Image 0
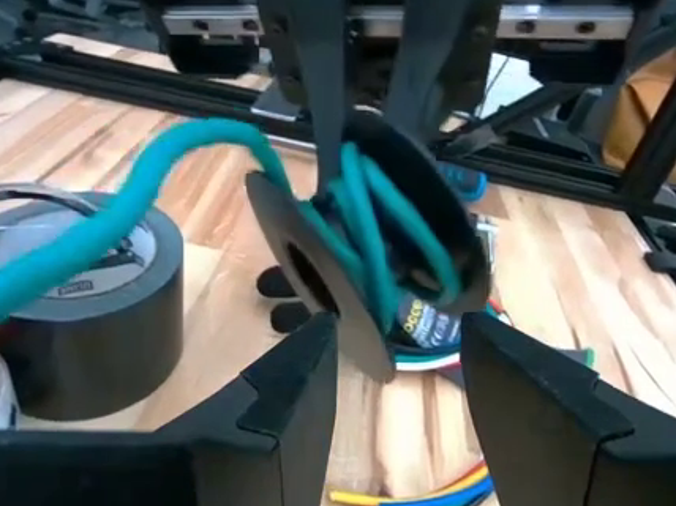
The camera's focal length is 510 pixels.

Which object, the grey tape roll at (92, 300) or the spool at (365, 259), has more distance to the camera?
The grey tape roll
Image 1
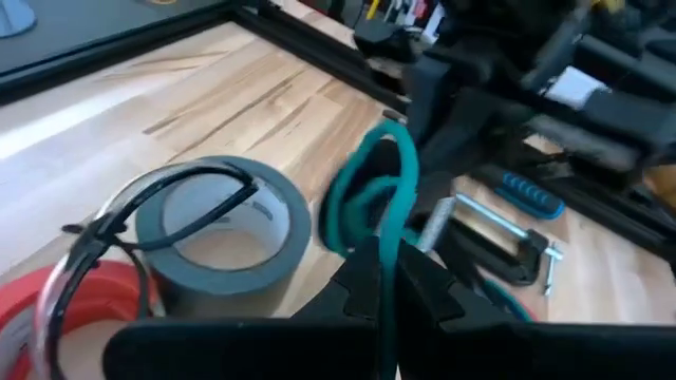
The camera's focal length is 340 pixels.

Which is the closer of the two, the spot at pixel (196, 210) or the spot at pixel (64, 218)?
The spot at pixel (196, 210)
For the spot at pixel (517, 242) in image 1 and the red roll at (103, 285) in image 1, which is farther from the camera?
The spot at pixel (517, 242) in image 1
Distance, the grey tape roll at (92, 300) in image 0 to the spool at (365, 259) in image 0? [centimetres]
16.5 centimetres
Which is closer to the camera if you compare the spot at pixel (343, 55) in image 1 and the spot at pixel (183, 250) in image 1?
The spot at pixel (183, 250) in image 1
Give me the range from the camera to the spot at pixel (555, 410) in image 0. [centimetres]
6.4 centimetres
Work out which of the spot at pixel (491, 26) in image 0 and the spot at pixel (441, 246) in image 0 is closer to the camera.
The spot at pixel (441, 246) in image 0
